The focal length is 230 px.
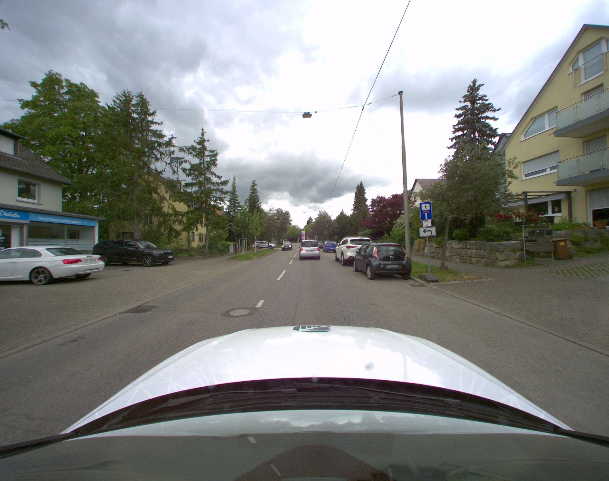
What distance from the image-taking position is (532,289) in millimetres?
6253

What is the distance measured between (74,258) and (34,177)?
424 inches

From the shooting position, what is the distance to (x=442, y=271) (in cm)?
958

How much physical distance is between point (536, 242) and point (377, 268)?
24.0ft

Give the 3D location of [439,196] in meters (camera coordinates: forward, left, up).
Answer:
(10.10, -5.78, 1.87)

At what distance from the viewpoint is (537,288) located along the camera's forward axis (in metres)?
6.34

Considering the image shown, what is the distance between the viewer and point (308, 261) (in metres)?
16.8

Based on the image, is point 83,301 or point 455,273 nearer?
point 83,301

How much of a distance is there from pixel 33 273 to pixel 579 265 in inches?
801

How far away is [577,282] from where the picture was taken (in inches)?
263

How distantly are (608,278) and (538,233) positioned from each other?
3.35 meters

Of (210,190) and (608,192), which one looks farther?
(210,190)

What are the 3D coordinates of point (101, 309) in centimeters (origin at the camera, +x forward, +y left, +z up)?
(566, 514, -172)

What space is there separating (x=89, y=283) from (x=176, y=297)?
16.7 feet

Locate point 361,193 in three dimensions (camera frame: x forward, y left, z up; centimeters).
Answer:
(6252, -1445, 1242)

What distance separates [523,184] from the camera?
1608cm

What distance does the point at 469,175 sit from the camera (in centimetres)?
934

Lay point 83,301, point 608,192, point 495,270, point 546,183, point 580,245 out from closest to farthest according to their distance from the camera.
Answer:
point 83,301 < point 495,270 < point 580,245 < point 608,192 < point 546,183

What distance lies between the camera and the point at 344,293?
6.58 meters

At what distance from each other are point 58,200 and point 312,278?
18810 mm

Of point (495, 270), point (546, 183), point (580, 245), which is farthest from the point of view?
point (546, 183)

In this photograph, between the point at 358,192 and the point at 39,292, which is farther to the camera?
the point at 358,192

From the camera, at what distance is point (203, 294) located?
7.04m
